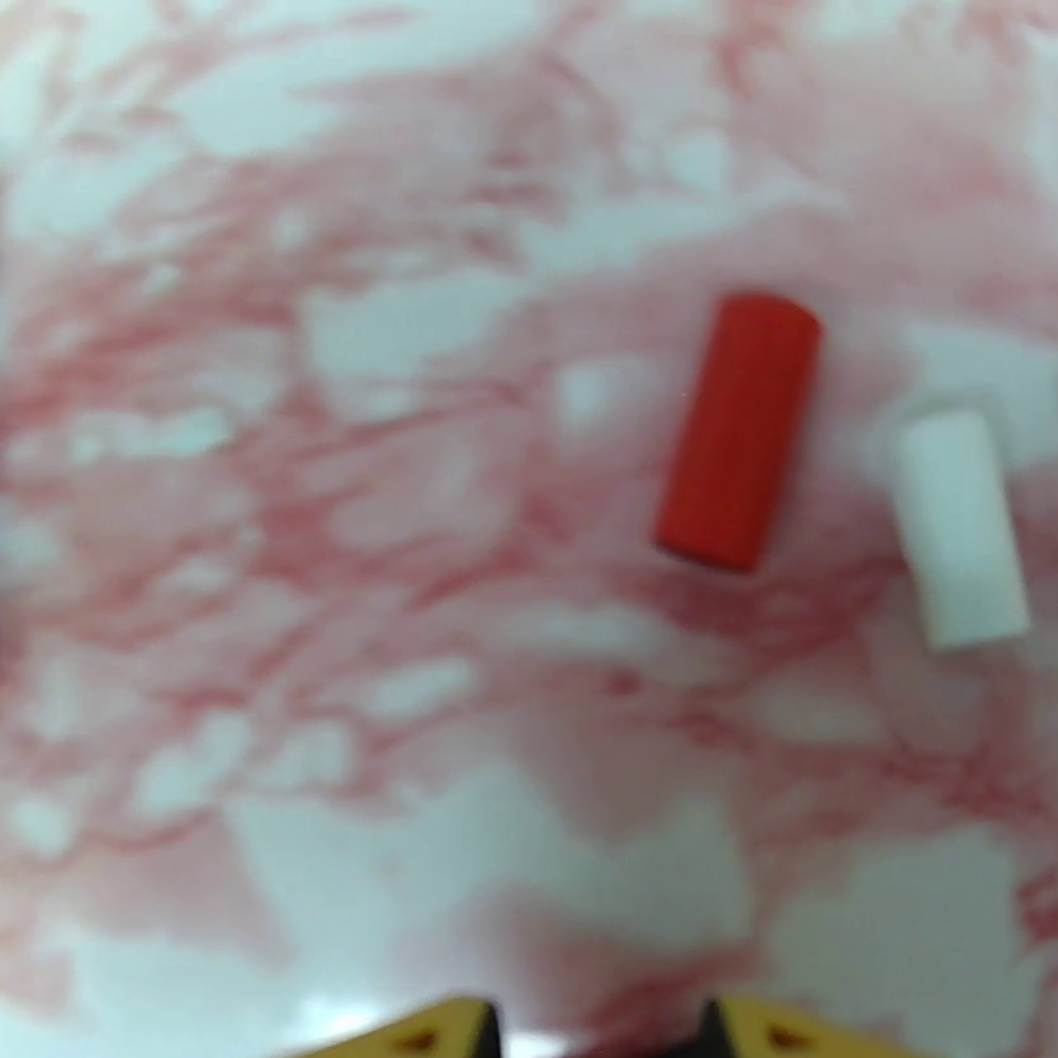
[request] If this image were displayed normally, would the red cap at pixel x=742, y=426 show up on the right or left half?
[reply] Right.
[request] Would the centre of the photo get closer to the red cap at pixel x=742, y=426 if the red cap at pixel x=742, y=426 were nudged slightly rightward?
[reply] No.
